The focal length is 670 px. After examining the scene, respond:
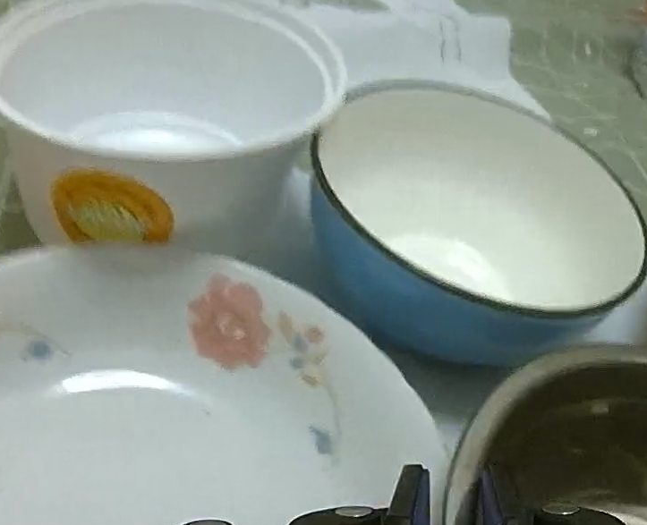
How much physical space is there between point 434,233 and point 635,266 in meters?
0.106

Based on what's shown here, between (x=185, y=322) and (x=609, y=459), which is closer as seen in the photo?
(x=609, y=459)

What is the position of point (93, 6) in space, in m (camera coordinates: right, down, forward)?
(-0.109, -0.117, 0.280)

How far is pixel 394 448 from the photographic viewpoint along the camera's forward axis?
0.657 feet

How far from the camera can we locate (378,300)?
22.7 cm

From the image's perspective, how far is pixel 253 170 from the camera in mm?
228

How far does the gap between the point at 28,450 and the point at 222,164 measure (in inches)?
4.41

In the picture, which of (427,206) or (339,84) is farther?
(427,206)

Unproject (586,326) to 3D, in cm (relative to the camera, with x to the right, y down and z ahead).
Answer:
(9.0, 2.1, 21.6)

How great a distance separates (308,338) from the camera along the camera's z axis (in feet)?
0.743

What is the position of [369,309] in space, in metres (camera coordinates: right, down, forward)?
(0.016, 0.017, 0.235)

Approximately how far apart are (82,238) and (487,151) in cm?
18.1

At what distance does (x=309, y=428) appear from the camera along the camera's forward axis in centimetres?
21.9

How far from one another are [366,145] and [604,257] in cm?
11.1

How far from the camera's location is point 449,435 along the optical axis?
23.5 centimetres

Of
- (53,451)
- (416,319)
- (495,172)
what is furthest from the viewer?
(495,172)

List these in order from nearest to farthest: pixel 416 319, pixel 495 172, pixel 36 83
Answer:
1. pixel 416 319
2. pixel 36 83
3. pixel 495 172

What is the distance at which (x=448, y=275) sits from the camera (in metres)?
0.304

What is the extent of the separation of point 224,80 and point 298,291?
0.408 ft

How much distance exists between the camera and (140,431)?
8.25 inches

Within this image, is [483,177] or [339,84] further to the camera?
[483,177]

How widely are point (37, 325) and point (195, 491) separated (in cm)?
7.9

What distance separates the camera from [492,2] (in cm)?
68.4
